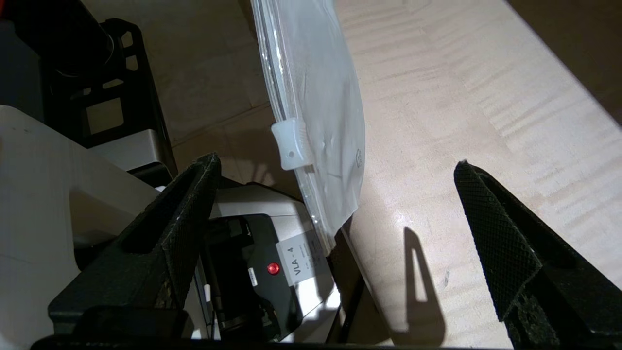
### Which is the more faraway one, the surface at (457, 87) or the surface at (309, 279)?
The surface at (309, 279) is the more distant one.

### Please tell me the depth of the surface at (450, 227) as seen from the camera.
21.7 centimetres, roughly.

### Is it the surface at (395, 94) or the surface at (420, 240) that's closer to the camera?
The surface at (420, 240) is the nearer one.

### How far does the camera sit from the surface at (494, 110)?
I'd estimate 24.4 centimetres.

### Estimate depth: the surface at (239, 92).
About 121.3 centimetres.

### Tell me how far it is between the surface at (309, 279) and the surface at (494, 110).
Roughly 56.3 centimetres.

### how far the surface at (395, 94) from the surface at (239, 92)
Just about 105.1 centimetres.

